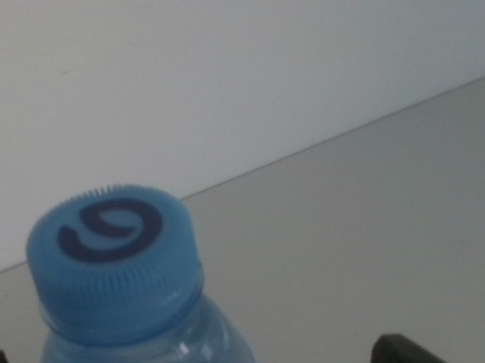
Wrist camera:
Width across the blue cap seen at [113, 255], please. 100 millimeters
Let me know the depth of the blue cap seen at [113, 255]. 362 millimeters
